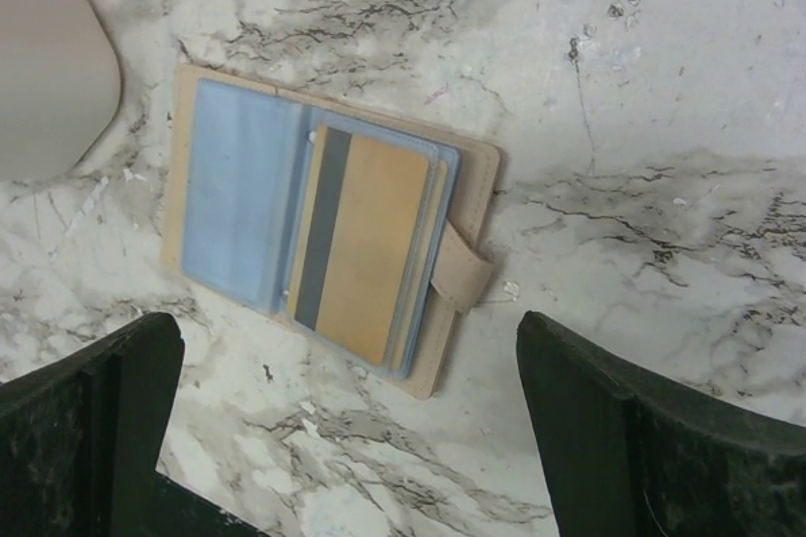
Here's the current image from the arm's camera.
The real-world width of the card holder seen at 328,193 is close to 3.8 inches.
In this image, the depth of the card holder seen at 328,193 is roughly 9.2 inches.
